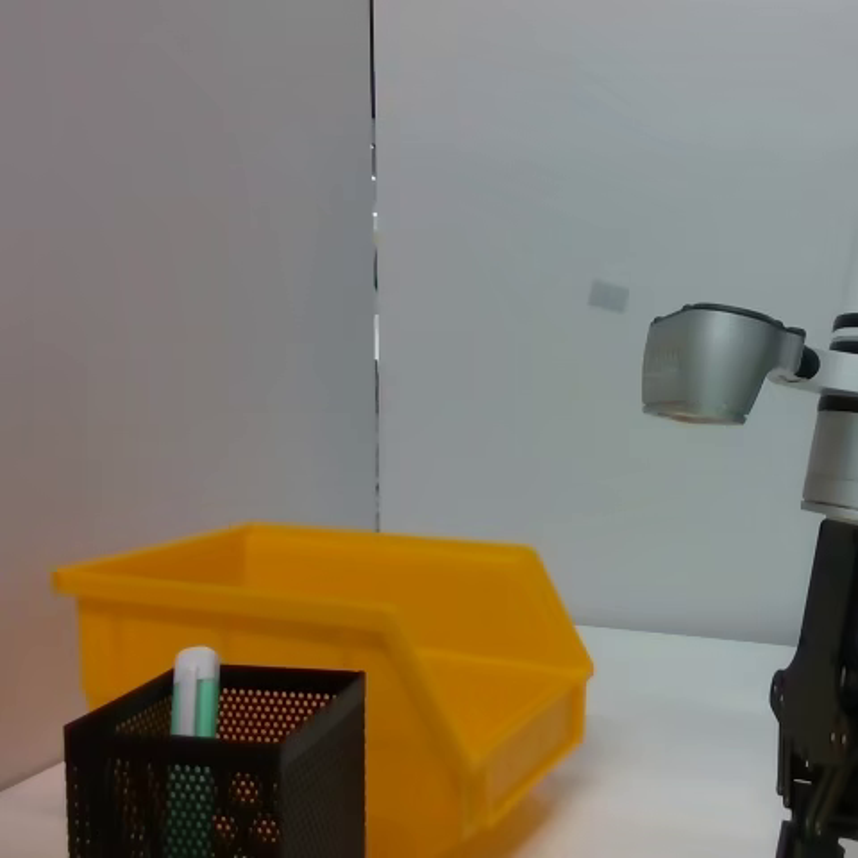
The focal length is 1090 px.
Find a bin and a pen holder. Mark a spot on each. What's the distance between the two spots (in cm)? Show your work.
Bin: pixel (462, 639), depth: about 57.6 cm
Pen holder: pixel (272, 787), depth: about 32.4 cm
Gap in the image plane: about 3.3 cm
Depth gap = 57.6 - 32.4 = 25.2 cm
Straight-line distance = sqrt(gap in the image plane^2 + depth gap^2) = sqrt(3.3^2 + 25.2^2) = 25.4 cm
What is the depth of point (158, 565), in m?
0.557
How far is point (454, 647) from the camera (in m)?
0.577
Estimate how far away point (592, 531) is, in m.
0.875
